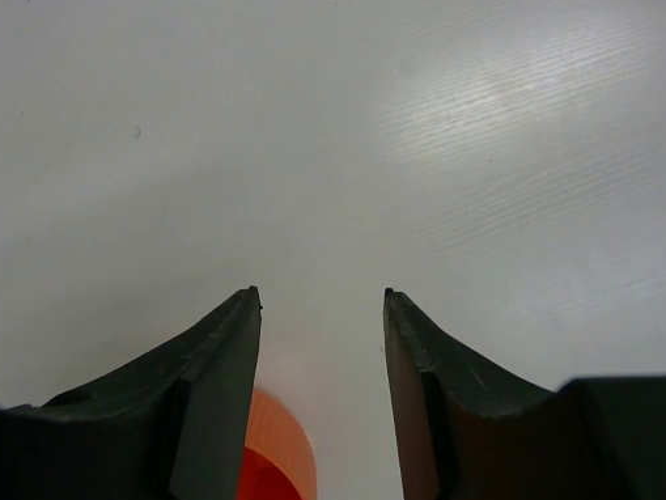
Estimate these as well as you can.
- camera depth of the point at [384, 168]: 36.7 centimetres
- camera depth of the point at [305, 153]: 36.6 centimetres
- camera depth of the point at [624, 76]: 35.7 centimetres
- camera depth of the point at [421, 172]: 36.8 centimetres
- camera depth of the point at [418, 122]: 36.2 centimetres
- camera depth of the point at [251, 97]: 35.9 centimetres
